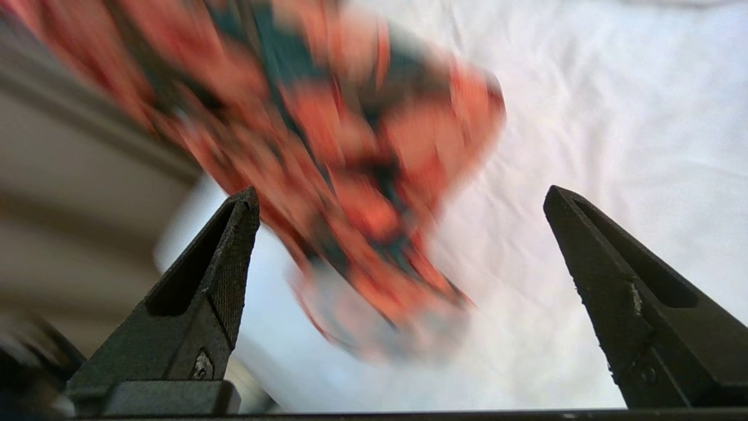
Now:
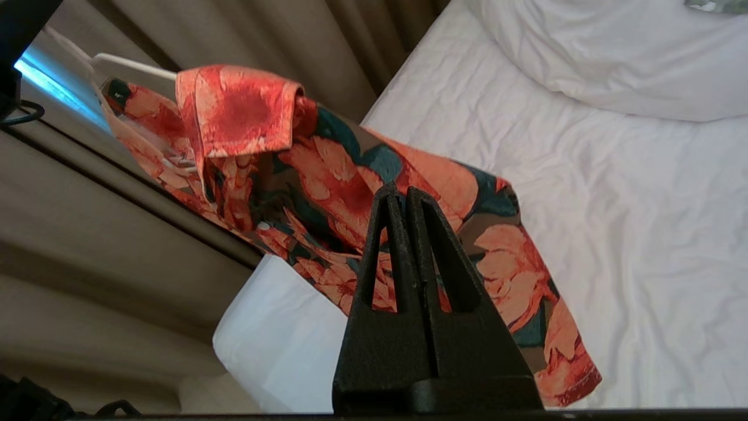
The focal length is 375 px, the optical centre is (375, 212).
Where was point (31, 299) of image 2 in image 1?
out of view
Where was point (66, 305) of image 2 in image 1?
out of view
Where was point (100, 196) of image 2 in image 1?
out of view
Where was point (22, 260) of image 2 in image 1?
out of view
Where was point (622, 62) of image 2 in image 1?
out of view
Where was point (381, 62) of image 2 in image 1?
out of view
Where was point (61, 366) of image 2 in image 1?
out of view
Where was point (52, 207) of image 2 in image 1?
out of view
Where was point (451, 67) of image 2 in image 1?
out of view
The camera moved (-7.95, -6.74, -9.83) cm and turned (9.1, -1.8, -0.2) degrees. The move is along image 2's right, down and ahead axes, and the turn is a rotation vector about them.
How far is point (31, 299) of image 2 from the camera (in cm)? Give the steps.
In image 1: out of view, so can't triangulate
Depth by eye ≈ 109.4 cm
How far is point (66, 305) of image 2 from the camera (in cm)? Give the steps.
In image 1: out of view, so can't triangulate
Depth by eye ≈ 117.1 cm
